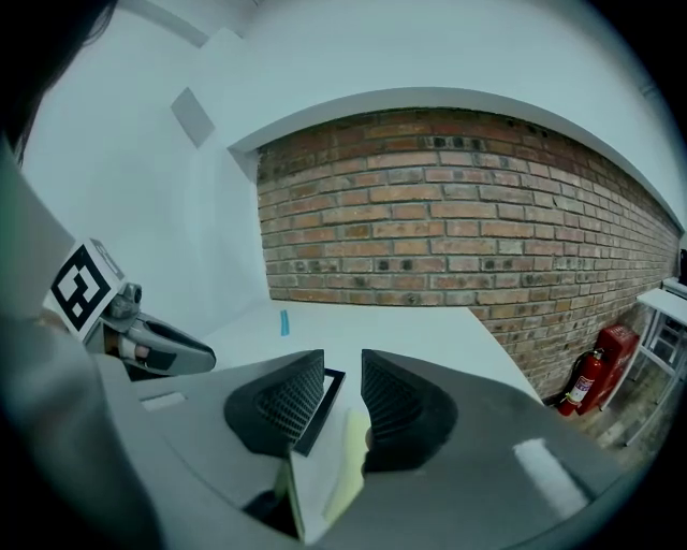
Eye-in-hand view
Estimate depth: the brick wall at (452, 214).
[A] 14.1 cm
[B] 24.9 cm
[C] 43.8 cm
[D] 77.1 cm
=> [C]
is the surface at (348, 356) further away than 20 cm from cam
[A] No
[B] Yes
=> [B]
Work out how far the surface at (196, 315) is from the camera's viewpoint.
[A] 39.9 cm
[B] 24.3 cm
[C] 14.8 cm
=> [A]
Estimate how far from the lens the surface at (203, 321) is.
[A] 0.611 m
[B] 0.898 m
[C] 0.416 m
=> [C]
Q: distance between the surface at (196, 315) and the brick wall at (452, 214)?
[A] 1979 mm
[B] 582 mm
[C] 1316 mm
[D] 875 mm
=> [D]
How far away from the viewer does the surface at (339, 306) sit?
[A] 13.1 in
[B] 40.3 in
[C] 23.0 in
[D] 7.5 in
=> [C]
